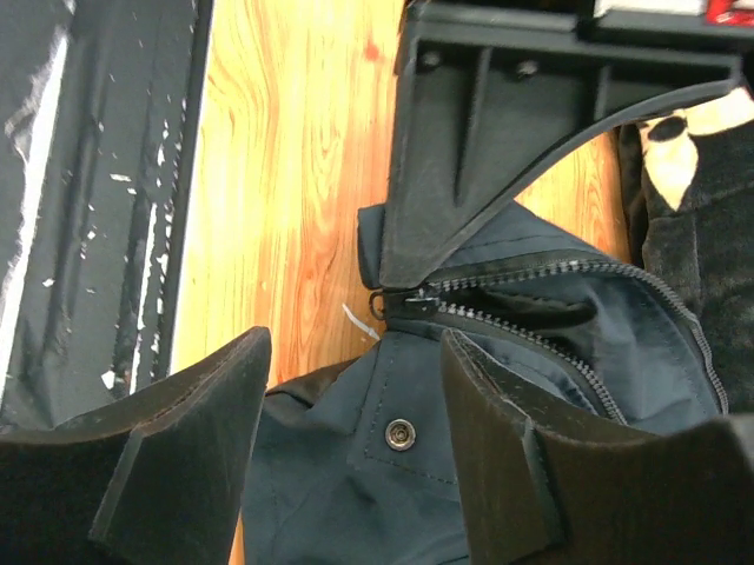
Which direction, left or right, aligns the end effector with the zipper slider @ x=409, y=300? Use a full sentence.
Compared with the jaws, the zipper slider @ x=409, y=300 is off to the right.
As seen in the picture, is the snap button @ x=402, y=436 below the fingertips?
Yes.
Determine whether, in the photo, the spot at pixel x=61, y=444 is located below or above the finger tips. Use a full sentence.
In the photo, the spot at pixel x=61, y=444 is below the finger tips.
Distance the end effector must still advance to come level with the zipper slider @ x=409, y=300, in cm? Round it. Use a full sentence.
Along where the gripper points, the separation between its tips and the zipper slider @ x=409, y=300 is 2 cm.
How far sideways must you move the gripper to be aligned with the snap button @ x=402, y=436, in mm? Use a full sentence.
The arm's lateral step to align the jaws with the snap button @ x=402, y=436 is 17 mm right.
